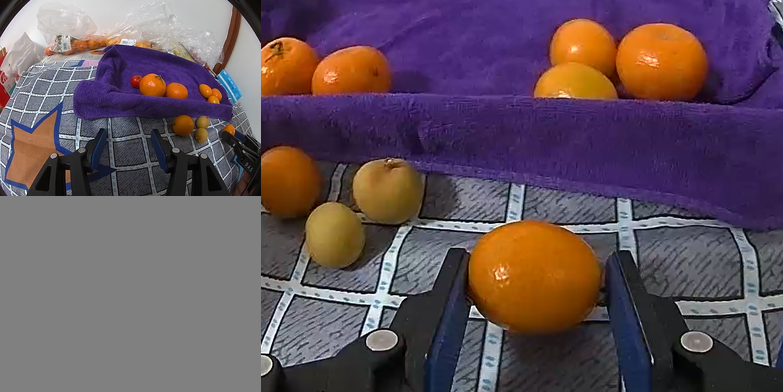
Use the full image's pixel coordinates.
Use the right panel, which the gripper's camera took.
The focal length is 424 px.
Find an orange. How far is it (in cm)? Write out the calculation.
Position in the image: (535, 277)
Opposite edges: (468, 277), (602, 277)
Size in the image = 602 - 468 = 134 px
True size ~ 3.5 cm
Distance = focal length * true size / size in the image = 424 * 3.5 / 134 = 11.1 cm
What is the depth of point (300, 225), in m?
0.163
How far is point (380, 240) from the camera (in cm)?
15.5
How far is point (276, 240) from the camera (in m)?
0.157
